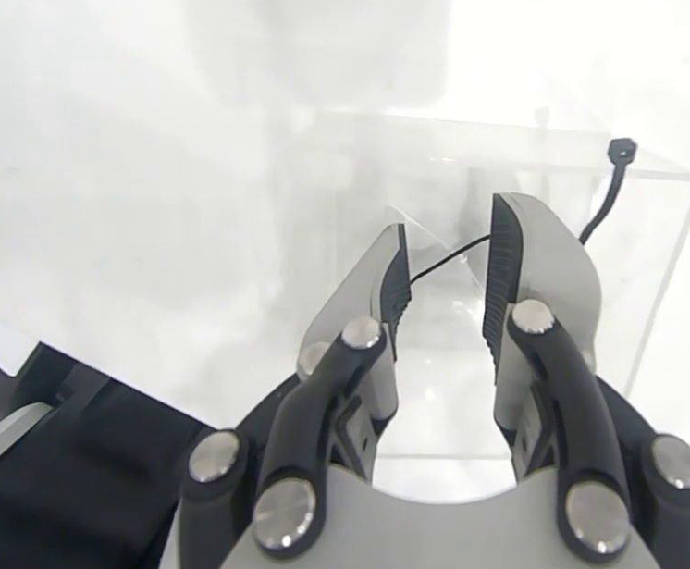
**Question:** What's the depth to the spot at pixel <674, 425>?
A: 16.5 centimetres B: 36.6 centimetres C: 11.1 centimetres D: 24.6 centimetres
**Answer:** A

**Question:** What's the camera depth reading for the spot at pixel <9, 12>?
A: 21.8 centimetres B: 12.5 centimetres C: 4.1 centimetres D: 7.1 centimetres
**Answer:** B

**Question:** Need the camera-distance difference: the spot at pixel <162, 43> minus the spot at pixel <406, 558>.
A: 3.1 centimetres B: 6.0 centimetres
**Answer:** B

**Question:** Please compute the straight-line distance between the spot at pixel <9, 12> and the spot at pixel <406, 558>.
A: 34.3 centimetres B: 74.1 centimetres C: 15.9 centimetres
**Answer:** C

**Question:** Depth reading at the spot at pixel <112, 268>?
A: 32.2 centimetres B: 16.4 centimetres C: 8.4 centimetres D: 63.1 centimetres
**Answer:** B

**Question:** How far away from the viewer does the spot at pixel <311, 370> sit?
A: 19.1 centimetres B: 4.0 centimetres C: 8.7 centimetres
**Answer:** C

**Question:** camera to the spot at pixel <237, 138> distance pls
A: 13.2 centimetres B: 23.6 centimetres C: 75.7 centimetres D: 42.2 centimetres
**Answer:** A

